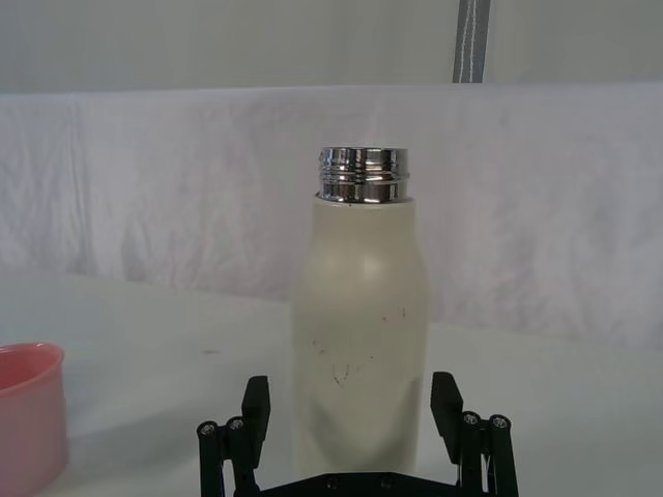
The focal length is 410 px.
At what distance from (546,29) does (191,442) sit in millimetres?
792

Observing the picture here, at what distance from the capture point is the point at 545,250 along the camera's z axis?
1.796ft

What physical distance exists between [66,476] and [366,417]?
23.8 cm

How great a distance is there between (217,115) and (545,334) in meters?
0.585

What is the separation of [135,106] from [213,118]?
0.493 feet

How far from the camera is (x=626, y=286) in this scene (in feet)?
1.753

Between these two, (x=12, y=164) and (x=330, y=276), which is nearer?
(x=330, y=276)

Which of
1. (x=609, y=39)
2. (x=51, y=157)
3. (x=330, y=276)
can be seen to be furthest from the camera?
(x=51, y=157)

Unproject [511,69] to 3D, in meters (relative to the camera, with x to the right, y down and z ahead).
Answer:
(0.307, -0.323, 0.706)

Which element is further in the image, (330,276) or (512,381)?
(512,381)

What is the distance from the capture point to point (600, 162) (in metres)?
0.508

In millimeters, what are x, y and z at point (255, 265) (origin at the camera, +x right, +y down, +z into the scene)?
(-131, 17, 672)

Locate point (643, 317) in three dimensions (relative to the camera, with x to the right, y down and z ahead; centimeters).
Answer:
(41.1, 8.3, 53.8)

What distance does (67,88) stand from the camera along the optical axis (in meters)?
0.984

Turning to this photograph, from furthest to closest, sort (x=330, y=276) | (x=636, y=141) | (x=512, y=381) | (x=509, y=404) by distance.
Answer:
(x=636, y=141) > (x=512, y=381) > (x=509, y=404) > (x=330, y=276)

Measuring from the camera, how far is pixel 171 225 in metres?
0.699

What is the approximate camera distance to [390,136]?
0.562 metres

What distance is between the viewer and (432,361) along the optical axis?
0.445 meters

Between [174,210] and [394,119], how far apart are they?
0.393m

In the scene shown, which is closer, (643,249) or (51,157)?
(643,249)

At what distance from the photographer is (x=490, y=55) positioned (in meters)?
0.707

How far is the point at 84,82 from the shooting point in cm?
96.8

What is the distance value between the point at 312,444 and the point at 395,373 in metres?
0.059
